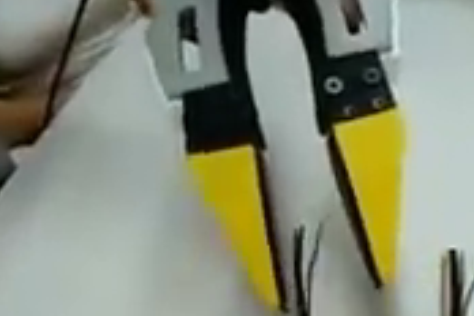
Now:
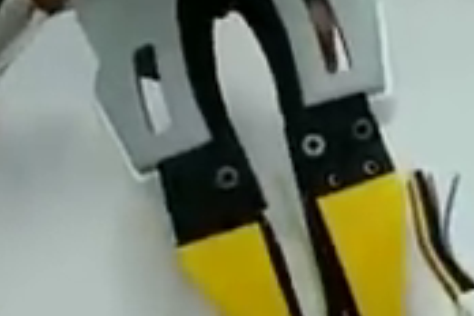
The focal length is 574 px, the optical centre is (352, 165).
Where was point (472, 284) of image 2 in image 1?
out of view
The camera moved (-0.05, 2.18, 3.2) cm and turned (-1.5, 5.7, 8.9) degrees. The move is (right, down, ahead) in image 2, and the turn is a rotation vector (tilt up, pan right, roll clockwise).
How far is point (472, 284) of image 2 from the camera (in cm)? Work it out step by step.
Match in image 1: out of view, so can't triangulate
Depth by eye: about 16.2 cm
